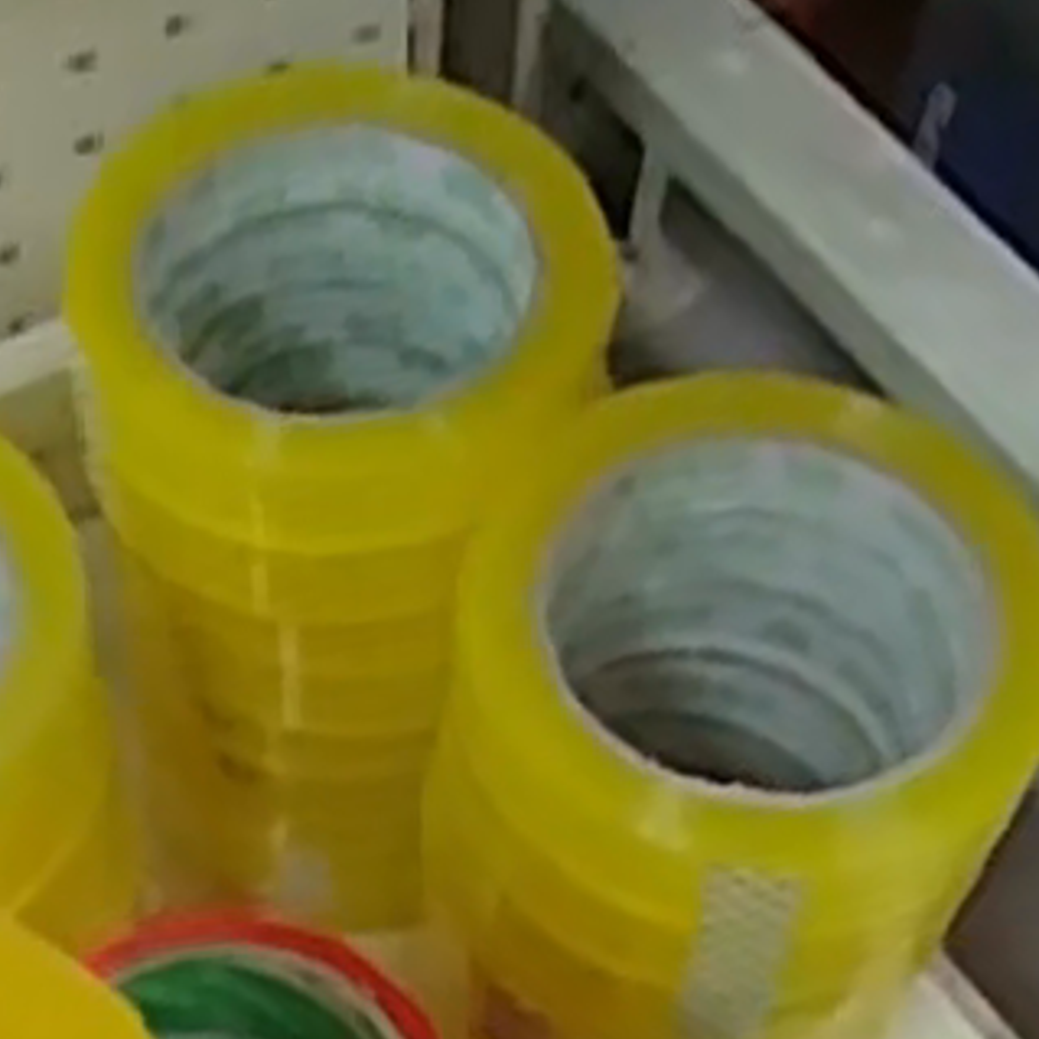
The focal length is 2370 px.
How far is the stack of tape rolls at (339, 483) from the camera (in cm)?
52.1
